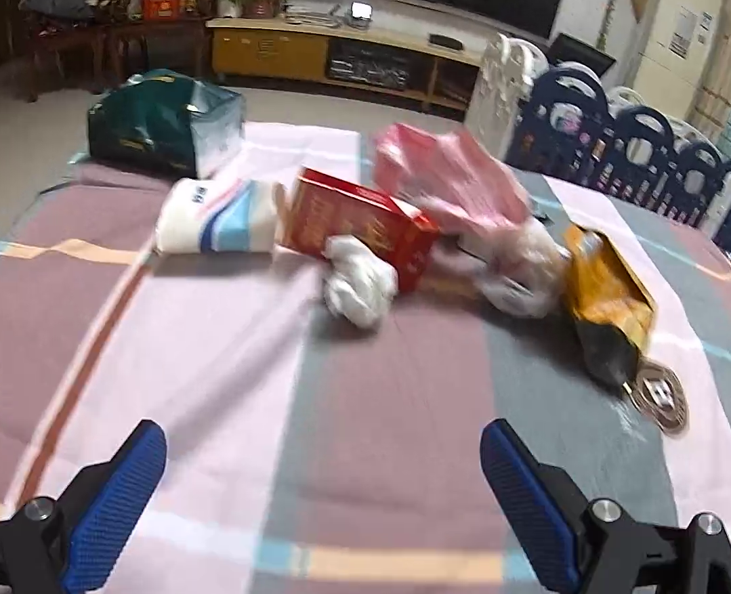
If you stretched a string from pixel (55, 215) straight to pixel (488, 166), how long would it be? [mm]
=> Around 363 millimeters, point to point.
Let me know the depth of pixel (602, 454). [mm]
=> It's 232 millimeters away.
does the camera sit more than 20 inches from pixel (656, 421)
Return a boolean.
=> False
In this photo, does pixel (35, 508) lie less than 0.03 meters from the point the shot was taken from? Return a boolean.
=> False
